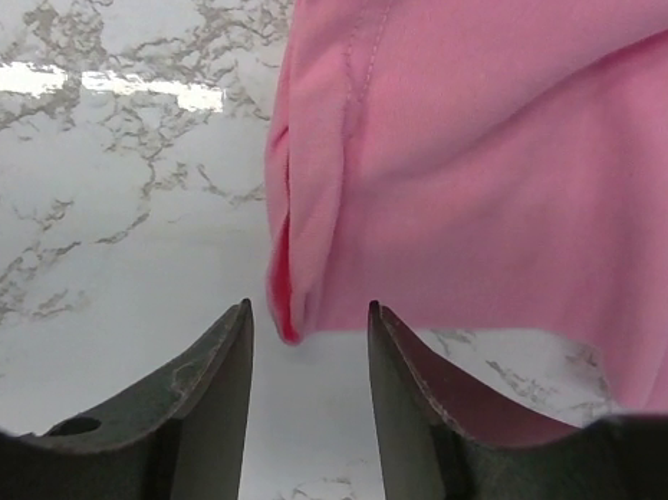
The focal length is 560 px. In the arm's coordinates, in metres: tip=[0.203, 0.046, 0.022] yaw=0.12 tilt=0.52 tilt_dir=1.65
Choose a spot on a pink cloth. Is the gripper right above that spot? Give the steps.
Pink cloth: pixel (523, 135)
Where the gripper would land: (307, 310)
Offset right in the image ≈ 0.056 m
Offset up in the image ≈ 0.048 m
Image right, in the arm's axes = (cos(yaw), sin(yaw)) = (cos(0.12), sin(0.12)) = (0.993, 0.120)
Image up, in the arm's axes = (-sin(yaw), cos(yaw)) = (-0.120, 0.993)
Move = offset right * image right + offset up * image up = 0.056 * (0.993, 0.120) + 0.048 * (-0.120, 0.993) = (0.050, 0.054) m
New position = tip + move = (0.203, 0.046) + (0.050, 0.054) = (0.253, 0.100) m
Length of the move = sqrt(0.050^2 + 0.054^2) = 0.074 m
Lined up (within 0.02 m)? 0.074 >= 0.02, so no
